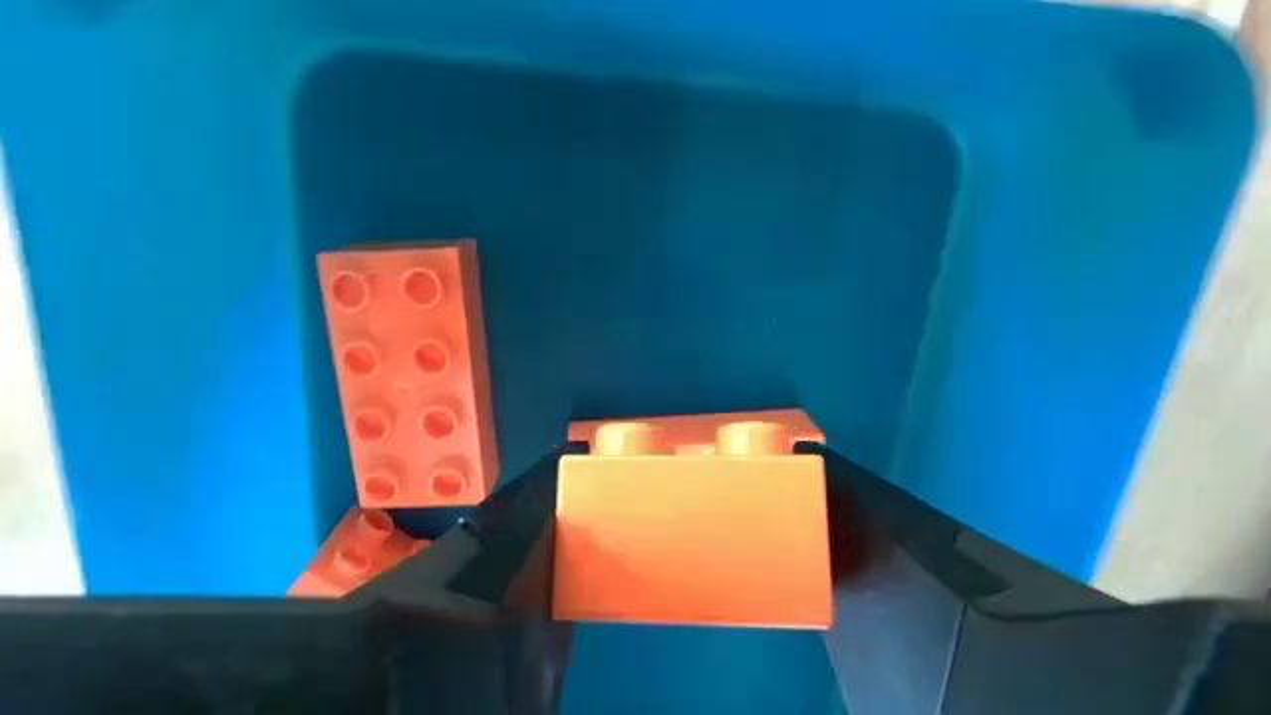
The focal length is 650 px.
Query: Sweeping your gaze up the frame from its lower edge, which would you notice first, the longer orange brick near 404,372 or the orange block near 692,535?
Result: the orange block
Query: With x increasing toward the image's left edge, which of the orange block near 692,535 or the longer orange brick near 404,372 has the smaller x?
Result: the orange block
Query: Looking through the camera, which side of the longer orange brick near 404,372 does the orange block near 692,535 not sit on, left or right?
Result: left
Query: If this image were a map with north pointing down, which of the orange block near 692,535 or the longer orange brick near 404,372 would lie further north?
Result: the orange block
